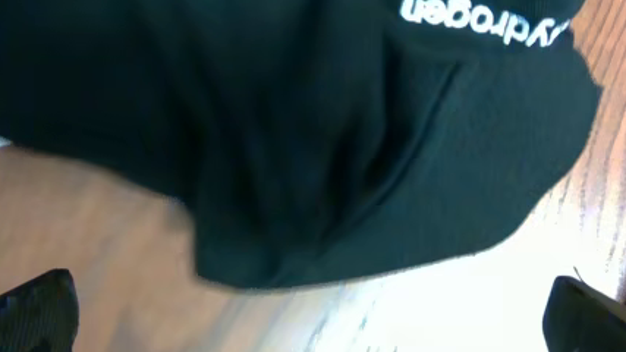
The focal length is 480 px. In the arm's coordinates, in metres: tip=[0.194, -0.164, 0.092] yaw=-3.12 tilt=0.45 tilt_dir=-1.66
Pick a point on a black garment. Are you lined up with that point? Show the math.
Black garment: pixel (189, 30)
Going straight down, the gripper lands at: (298, 232)
Gap right in the image ≈ -0.041 m
Gap up in the image ≈ 0.076 m
Image right, in the arm's axes = (cos(yaw), sin(yaw)) = (cos(-3.12), sin(-3.12)) = (-1.000, -0.022)
Image up, in the arm's axes = (-sin(yaw), cos(yaw)) = (0.022, -1.000)
Move = gap right × image right + gap up × image up = -0.041 × (-1.000, -0.022) + 0.076 × (0.022, -1.000) = (0.043, -0.075) m
Target = tip + move = (0.194, -0.164) + (0.043, -0.075) = (0.237, -0.239) m
Length of the move = √(0.043² + (-0.075)²) = 0.086 m
Lined up (within 0.02 m)? 0.086 ≥ 0.02, so no
